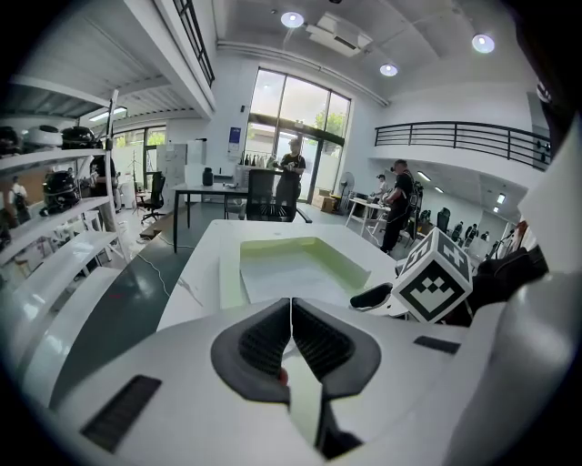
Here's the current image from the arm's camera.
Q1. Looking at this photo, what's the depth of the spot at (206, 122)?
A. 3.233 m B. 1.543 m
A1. A

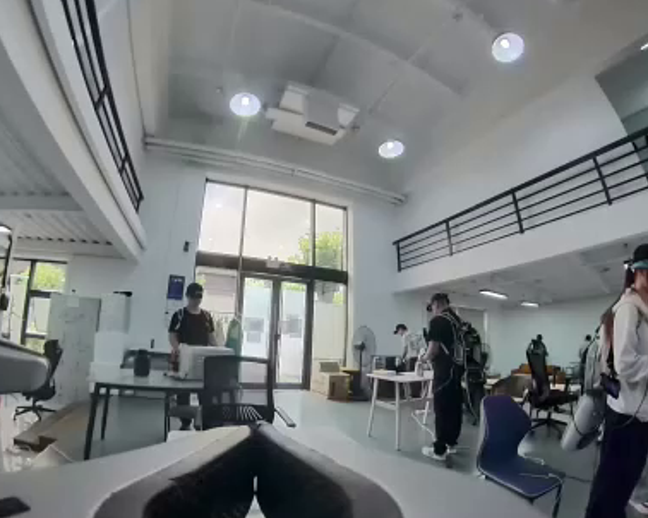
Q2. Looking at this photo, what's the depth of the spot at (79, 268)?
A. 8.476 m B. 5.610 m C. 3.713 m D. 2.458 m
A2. C

